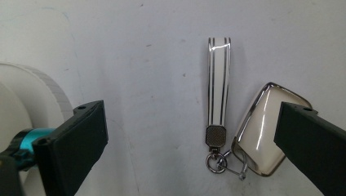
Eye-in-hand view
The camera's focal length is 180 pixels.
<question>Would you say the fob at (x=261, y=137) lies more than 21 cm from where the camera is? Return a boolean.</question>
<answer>false</answer>
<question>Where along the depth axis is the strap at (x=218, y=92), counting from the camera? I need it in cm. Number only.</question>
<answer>14.1</answer>
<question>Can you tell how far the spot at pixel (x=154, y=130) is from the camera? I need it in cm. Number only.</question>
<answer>16.1</answer>
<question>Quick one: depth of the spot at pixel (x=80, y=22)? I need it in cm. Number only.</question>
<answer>18.2</answer>
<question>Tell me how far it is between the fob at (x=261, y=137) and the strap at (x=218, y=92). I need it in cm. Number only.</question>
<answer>4.8</answer>
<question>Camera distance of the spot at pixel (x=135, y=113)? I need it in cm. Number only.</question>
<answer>16.4</answer>
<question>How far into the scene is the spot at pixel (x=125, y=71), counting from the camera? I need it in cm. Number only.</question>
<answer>17.0</answer>
